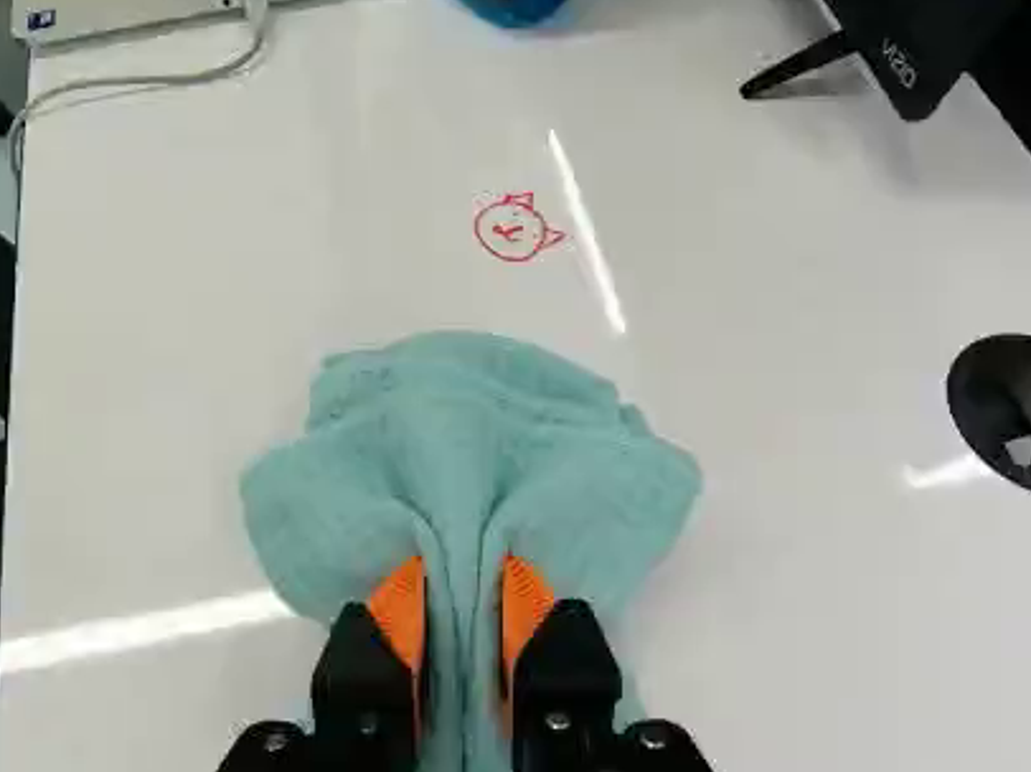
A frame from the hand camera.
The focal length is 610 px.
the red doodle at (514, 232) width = 4 centimeters
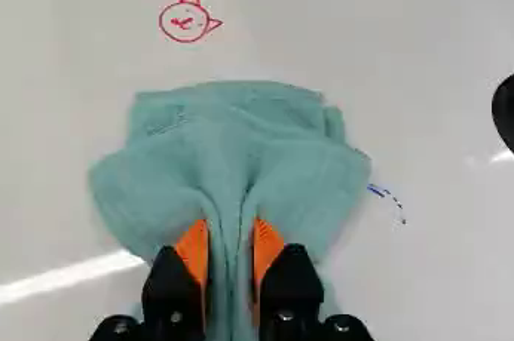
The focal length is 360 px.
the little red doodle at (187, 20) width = 4 centimeters
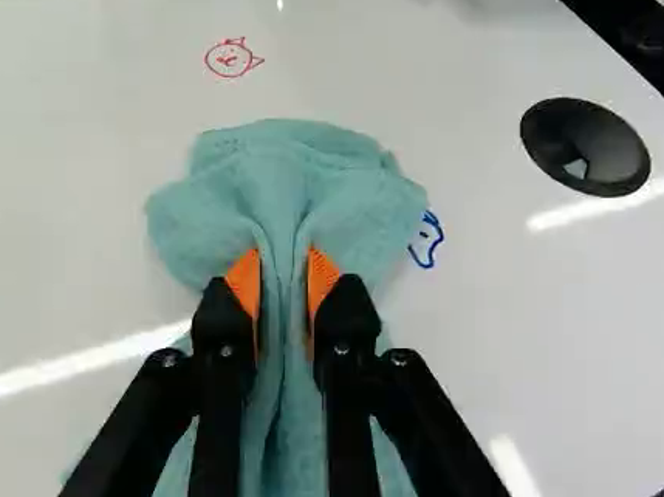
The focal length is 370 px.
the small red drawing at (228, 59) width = 4 centimeters
